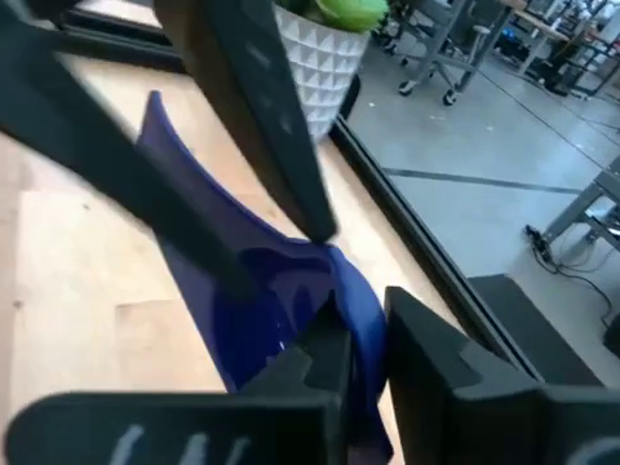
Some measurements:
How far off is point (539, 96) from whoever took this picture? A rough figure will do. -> 4.89 m
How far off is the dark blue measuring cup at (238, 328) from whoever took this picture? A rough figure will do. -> 0.12 m
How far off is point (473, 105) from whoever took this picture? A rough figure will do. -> 3.99 m
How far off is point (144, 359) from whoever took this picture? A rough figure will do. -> 0.22 m
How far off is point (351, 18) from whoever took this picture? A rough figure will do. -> 0.38 m
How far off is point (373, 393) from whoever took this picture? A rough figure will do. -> 0.08 m
